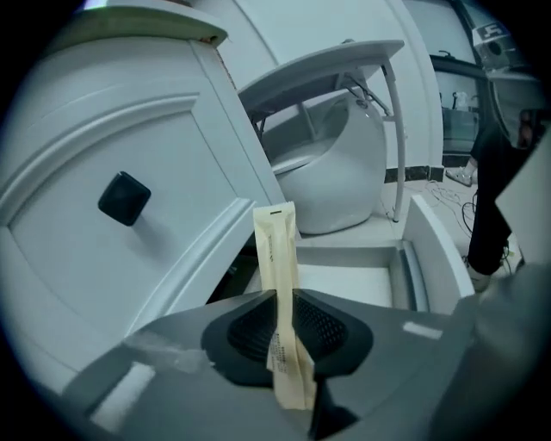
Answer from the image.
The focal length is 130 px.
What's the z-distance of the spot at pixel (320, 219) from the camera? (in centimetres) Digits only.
61.6

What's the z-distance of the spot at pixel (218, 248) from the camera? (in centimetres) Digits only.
12.6

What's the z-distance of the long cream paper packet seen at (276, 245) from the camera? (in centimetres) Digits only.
11.0

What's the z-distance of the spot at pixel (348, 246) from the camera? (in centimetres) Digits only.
19.7

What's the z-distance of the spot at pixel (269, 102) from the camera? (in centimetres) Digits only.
43.3

